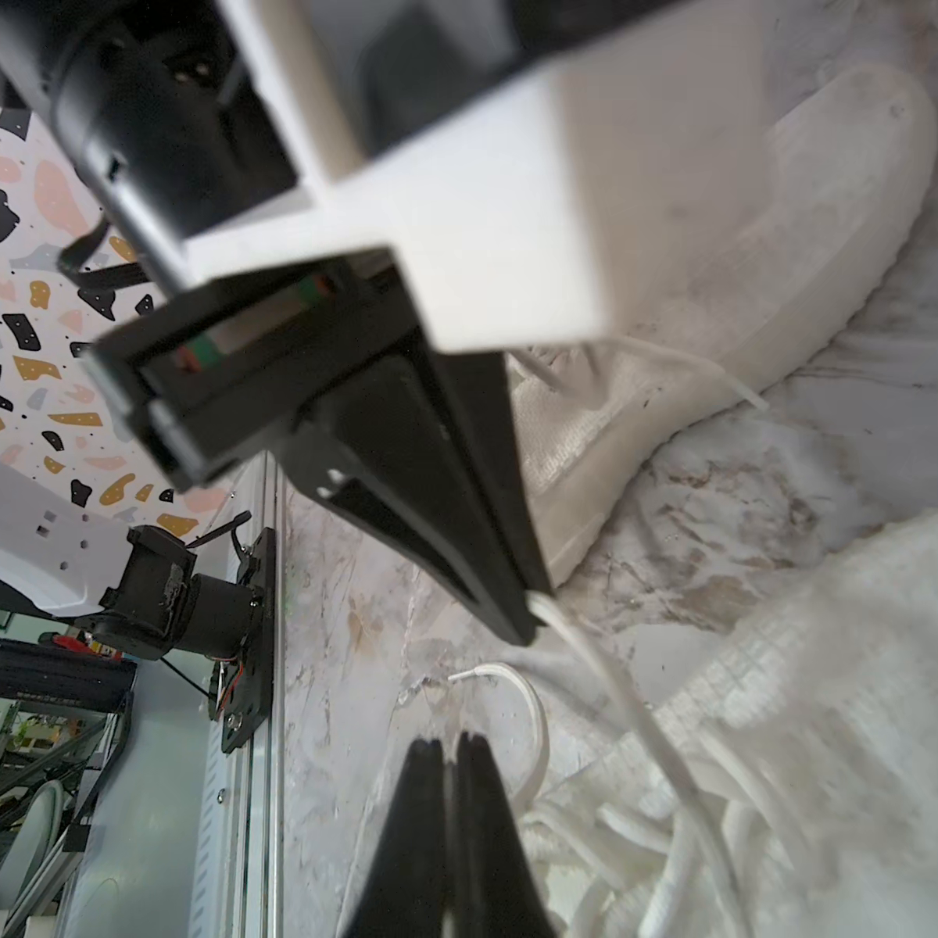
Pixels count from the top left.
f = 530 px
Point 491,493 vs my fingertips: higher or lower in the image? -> Point 491,493 is higher in the image.
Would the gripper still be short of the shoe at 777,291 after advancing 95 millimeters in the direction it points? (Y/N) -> Y
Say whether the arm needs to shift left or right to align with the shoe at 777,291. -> Looks like right.
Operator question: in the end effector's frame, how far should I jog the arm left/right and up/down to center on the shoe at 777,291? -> Move 109 millimeters right and 58 millimeters up.
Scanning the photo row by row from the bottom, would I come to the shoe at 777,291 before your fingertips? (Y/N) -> N.
